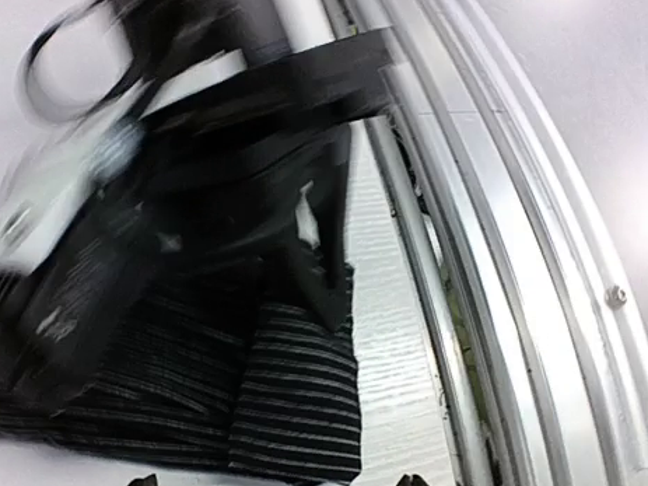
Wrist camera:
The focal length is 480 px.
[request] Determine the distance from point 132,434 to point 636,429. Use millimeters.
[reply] 225 mm
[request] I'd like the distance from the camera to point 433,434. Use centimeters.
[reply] 19.1 cm
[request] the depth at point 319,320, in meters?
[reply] 0.177 m
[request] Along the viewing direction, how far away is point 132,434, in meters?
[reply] 0.165 m
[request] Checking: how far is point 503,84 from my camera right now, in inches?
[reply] 10.7 in
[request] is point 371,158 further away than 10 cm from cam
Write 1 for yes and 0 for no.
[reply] 1
